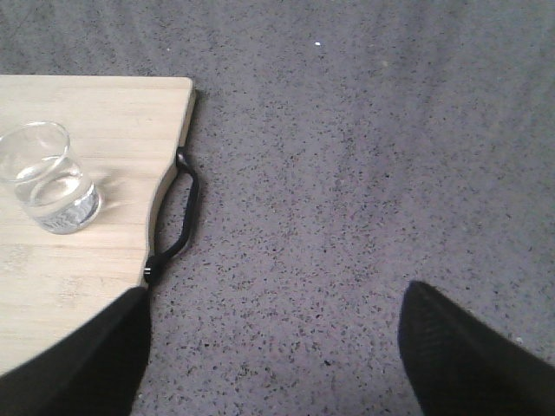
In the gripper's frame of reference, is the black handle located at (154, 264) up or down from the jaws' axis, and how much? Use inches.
down by 2.6

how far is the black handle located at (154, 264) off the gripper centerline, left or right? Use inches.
left by 3.2

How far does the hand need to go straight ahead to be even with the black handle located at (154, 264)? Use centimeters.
14.6

